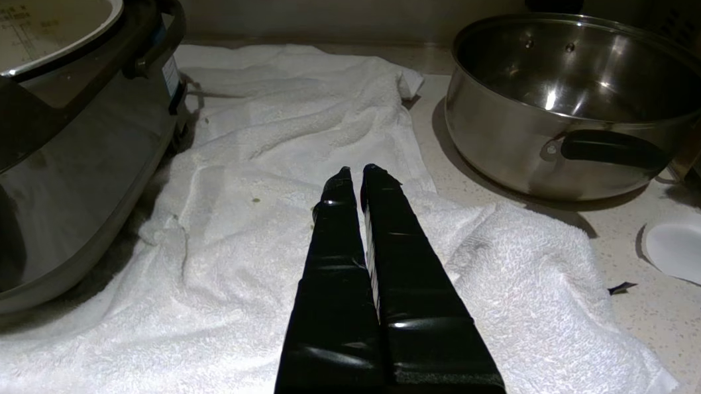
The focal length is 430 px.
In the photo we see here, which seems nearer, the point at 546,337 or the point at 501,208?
the point at 546,337

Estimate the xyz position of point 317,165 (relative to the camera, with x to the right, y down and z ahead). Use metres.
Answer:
(-0.038, -0.036, 0.479)

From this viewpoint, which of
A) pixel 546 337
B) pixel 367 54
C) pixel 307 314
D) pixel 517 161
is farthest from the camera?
pixel 367 54

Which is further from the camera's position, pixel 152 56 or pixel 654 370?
pixel 152 56

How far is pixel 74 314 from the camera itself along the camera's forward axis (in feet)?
1.119

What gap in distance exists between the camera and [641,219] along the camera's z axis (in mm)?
449

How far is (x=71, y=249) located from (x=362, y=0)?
0.512 meters

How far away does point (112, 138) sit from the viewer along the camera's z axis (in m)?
0.346

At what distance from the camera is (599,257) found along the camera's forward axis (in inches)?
16.11

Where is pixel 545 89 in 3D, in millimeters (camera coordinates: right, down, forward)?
(248, -136, 554)

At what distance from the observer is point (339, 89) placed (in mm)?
572

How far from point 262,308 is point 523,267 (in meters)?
0.201

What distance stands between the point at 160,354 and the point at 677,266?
456 millimetres

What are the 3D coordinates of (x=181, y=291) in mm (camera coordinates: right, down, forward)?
(-142, 80, 351)

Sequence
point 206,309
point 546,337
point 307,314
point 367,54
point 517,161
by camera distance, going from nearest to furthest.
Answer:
point 307,314
point 546,337
point 206,309
point 517,161
point 367,54

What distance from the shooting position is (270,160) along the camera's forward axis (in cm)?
48.0

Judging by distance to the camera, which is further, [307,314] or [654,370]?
[654,370]

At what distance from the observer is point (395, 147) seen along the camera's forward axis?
1.676 feet

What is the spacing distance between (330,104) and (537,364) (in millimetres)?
381

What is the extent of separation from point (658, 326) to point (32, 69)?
52.5cm

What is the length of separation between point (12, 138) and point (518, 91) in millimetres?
528

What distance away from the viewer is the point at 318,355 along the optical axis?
0.073 metres

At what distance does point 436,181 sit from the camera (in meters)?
0.478
